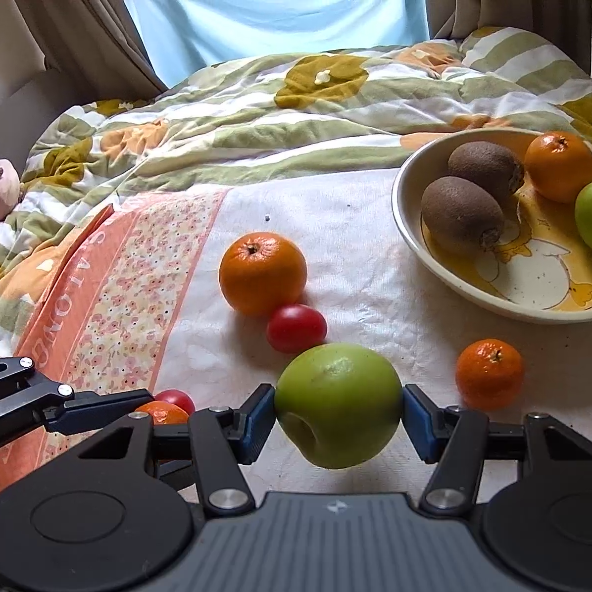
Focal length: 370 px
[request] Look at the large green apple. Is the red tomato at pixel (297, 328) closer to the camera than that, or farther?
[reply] Farther.
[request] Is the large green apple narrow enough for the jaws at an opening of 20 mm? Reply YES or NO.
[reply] NO.
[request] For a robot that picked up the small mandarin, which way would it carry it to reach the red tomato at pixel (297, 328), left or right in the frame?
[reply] Left.
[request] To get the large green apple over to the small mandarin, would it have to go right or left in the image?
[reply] Right.
